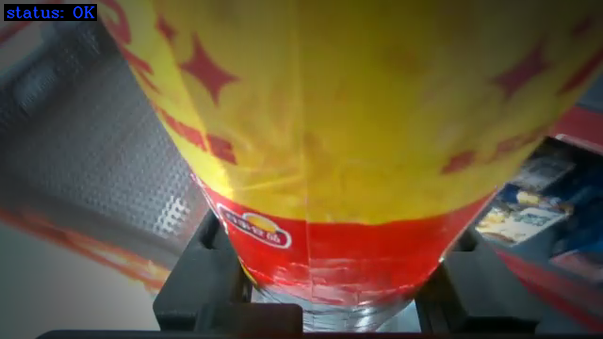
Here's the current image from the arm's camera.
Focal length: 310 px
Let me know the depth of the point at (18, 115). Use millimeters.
468

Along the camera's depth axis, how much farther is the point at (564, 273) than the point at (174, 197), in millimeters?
225

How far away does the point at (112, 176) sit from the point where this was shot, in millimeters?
464

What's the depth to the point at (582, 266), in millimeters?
658

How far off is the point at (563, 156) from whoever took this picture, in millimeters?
635

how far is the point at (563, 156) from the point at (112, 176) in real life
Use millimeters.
834

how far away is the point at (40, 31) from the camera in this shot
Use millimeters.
484

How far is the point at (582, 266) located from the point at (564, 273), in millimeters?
36

